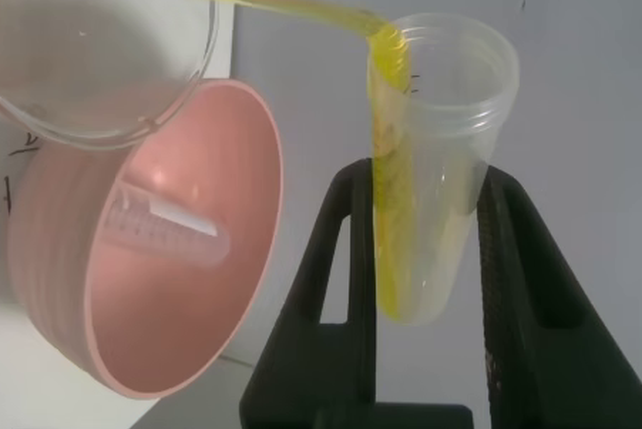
Before the grasp: does the pink bowl seen at (x=137, y=311) fit within a 10 inches grip aperture? Return a boolean. Answer: True
Please tell me the depth of the pink bowl seen at (x=137, y=311) as seen from the camera. A rough figure will do. Answer: ~10 inches.
What's the distance from my viewpoint to the test tube seen at (x=153, y=225)? A rough figure will do. Answer: ~9 inches.
Kindly provide the distance between the pink bowl seen at (x=137, y=311) and the test tube seen at (x=153, y=225). A rough figure will do. Answer: ~2 inches.
